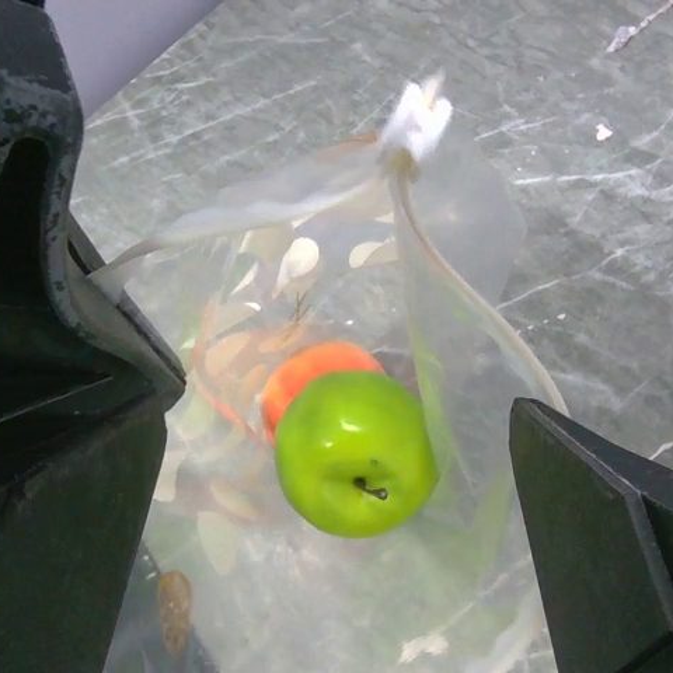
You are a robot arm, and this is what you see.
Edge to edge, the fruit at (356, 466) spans 73 mm.
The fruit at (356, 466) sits 275 mm from the camera.
